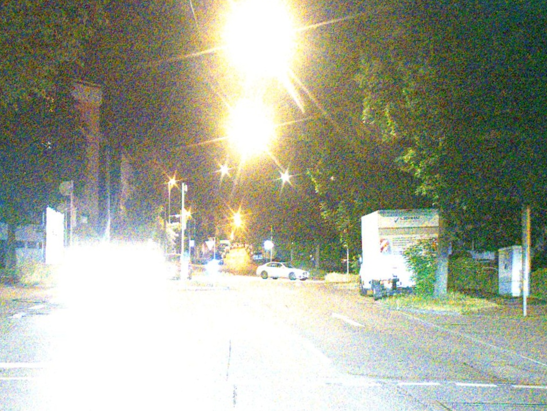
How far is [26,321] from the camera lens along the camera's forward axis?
65.6 feet

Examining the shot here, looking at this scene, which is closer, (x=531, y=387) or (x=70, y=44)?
(x=531, y=387)

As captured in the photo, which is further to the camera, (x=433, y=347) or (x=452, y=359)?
(x=433, y=347)

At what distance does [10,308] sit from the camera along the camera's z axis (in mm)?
23762

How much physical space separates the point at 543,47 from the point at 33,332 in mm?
15003

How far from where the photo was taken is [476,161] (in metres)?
26.4

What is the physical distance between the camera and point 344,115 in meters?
43.5

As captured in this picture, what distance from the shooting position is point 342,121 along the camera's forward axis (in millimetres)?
43598

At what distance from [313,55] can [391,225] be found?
14282mm

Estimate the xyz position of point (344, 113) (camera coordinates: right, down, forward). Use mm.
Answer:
(3579, -4434, 46871)

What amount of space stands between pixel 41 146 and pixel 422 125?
90.7ft

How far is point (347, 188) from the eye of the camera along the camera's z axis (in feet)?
148

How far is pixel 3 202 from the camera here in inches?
1850

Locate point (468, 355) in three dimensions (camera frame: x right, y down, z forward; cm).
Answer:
(318, 232, 1494)

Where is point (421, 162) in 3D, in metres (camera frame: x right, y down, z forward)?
(4.34, -1.19, 27.14)

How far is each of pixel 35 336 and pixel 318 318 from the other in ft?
27.6

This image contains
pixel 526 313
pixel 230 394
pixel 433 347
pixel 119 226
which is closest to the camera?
pixel 230 394

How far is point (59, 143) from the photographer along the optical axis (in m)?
49.5

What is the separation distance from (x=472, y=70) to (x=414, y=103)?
1.88 meters

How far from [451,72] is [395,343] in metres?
13.2

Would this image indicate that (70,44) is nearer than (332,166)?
Yes

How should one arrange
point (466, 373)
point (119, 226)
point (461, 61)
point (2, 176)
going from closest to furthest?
point (466, 373) < point (461, 61) < point (2, 176) < point (119, 226)

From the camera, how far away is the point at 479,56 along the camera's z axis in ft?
83.3
